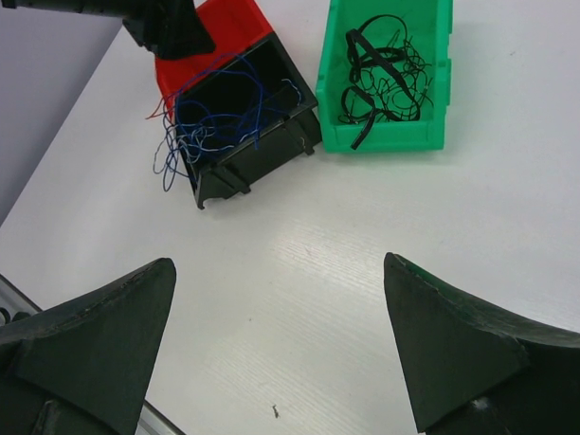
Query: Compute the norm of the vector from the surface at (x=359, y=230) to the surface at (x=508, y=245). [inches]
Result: Around 5.4 inches.
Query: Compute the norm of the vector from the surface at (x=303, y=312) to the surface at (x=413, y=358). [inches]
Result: Around 10.8 inches.
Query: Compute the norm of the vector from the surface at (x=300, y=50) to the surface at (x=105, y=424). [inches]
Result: Around 19.6 inches.
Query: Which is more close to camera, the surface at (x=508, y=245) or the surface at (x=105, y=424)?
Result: The surface at (x=105, y=424).
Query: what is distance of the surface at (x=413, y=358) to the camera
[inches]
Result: Around 4.5 inches.
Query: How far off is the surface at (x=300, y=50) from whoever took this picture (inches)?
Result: Around 19.8 inches.
